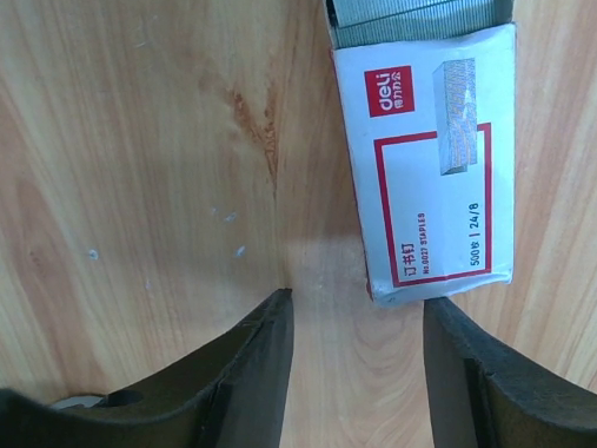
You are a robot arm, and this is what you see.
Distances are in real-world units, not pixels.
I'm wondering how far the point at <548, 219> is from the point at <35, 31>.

13.4 cm

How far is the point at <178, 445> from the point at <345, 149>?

8.8 cm

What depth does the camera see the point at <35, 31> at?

11.9 cm

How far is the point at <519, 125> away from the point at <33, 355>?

15.9 cm

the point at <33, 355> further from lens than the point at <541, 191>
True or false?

true

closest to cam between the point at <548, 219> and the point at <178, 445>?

the point at <178, 445>

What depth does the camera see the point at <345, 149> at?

12.9 cm

